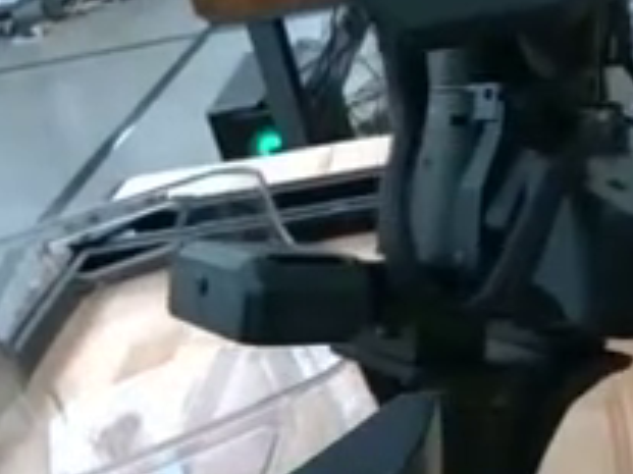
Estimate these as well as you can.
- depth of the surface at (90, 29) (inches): 216.6
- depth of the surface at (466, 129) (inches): 10.8
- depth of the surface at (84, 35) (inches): 213.2
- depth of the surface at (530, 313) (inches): 10.5
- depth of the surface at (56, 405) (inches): 25.0
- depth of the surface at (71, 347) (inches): 27.4
